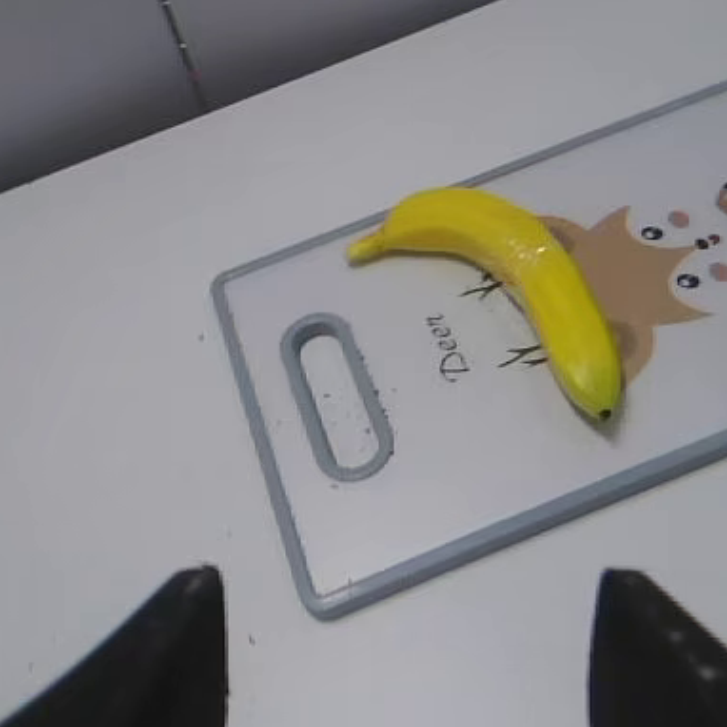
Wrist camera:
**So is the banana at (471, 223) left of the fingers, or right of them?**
right

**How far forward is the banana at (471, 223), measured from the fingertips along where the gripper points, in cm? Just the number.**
40.1

